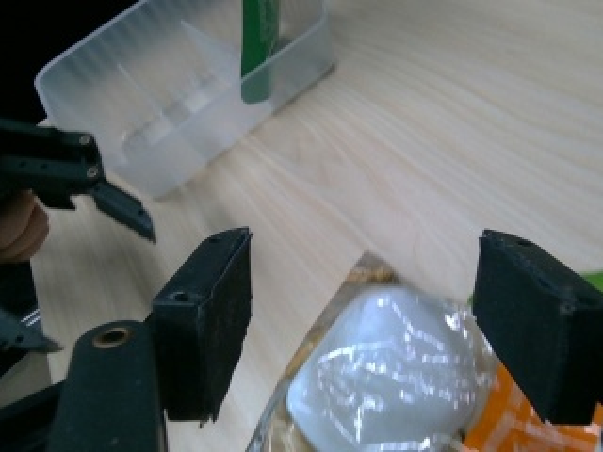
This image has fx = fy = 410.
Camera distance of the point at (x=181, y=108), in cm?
About 43.7 centimetres.
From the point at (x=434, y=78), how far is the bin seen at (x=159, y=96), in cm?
About 27.7 centimetres.
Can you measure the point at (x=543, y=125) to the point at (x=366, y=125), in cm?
Just about 12.7 centimetres.
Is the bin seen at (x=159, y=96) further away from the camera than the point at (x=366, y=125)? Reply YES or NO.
YES
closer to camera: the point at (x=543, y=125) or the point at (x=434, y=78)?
The nearer one is the point at (x=543, y=125).
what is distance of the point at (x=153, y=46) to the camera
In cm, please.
Maybe 40.7 centimetres.
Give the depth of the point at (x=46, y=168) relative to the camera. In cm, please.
The point at (x=46, y=168) sits about 23.0 centimetres away.
